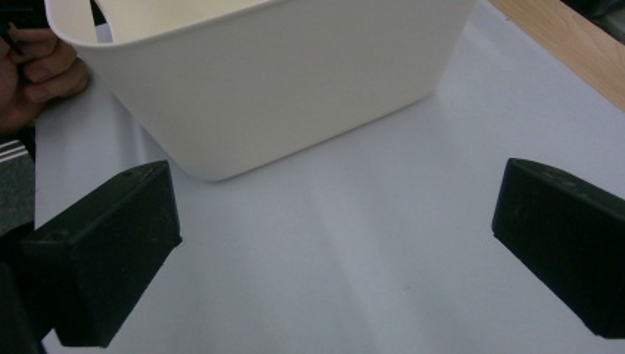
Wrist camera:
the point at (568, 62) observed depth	316 millimetres
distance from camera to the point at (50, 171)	285 millimetres
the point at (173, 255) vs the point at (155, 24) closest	the point at (173, 255)
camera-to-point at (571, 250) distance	68 millimetres
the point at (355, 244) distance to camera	237 millimetres
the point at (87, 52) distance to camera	139 millimetres
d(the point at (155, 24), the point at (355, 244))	267 millimetres
